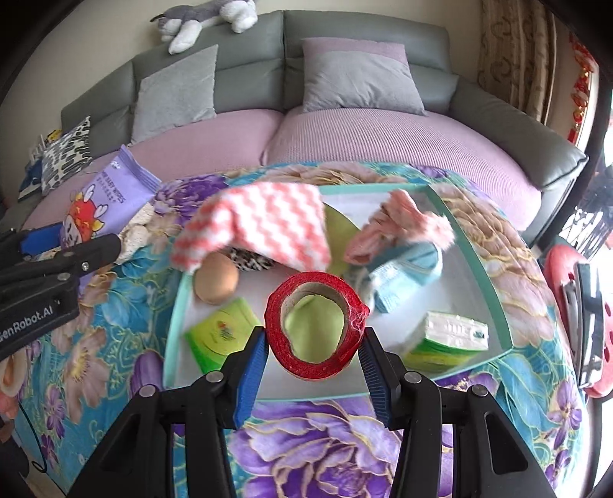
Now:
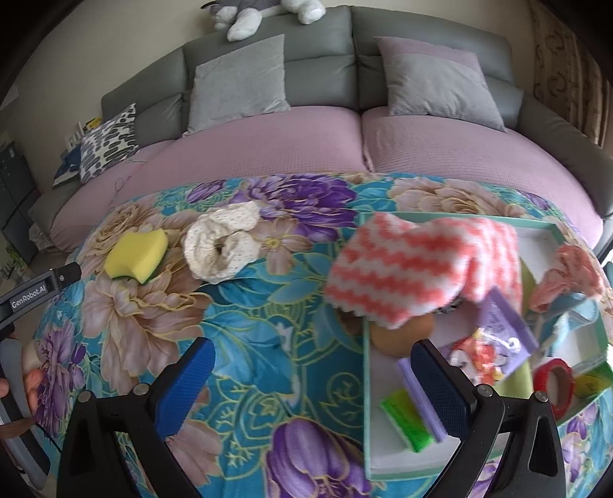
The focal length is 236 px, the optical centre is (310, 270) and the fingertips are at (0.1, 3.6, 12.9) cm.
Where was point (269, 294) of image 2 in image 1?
[148, 268]
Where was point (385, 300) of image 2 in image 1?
[186, 255]
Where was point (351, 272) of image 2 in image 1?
[179, 242]
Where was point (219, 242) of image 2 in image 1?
[123, 234]
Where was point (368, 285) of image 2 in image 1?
[183, 248]
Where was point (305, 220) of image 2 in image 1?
[184, 212]
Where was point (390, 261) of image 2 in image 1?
[192, 228]
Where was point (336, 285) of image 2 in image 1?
[174, 253]
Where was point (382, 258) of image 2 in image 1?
[189, 227]
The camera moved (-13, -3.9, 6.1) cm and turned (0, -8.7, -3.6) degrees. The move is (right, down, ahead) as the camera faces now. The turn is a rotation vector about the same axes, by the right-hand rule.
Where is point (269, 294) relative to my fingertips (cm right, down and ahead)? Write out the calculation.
Same point in image 1: (148, 268)
Lens distortion: too large to triangulate
Depth by eye ≈ 22.0 cm
Right of the camera = (x - centre x) * depth / focal length = (269 - 310) * 22.0 / 236 = -3.8 cm
Down from the camera = (y - centre y) * depth / focal length = (294 - 270) * 22.0 / 236 = 2.2 cm
Offset = (right, down, depth) - fingertips = (-3.8, 2.2, 22.0) - (0.1, 3.6, 12.9) = (-3.9, -1.4, 9.1) cm
Is that point where the fingertips would close? no
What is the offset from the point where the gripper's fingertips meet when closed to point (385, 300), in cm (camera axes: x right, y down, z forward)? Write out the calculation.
Same point in image 1: (186, 255)
Lens distortion: too large to triangulate
Depth by eye ≈ 14.8 cm
Right of the camera ≈ 4.9 cm
Down from the camera ≈ 2.0 cm
Offset = (right, down, depth) - fingertips = (4.9, 2.0, 14.8) - (0.1, 3.6, 12.9) = (4.8, -1.6, 1.9) cm
Is that point where the fingertips would close? no
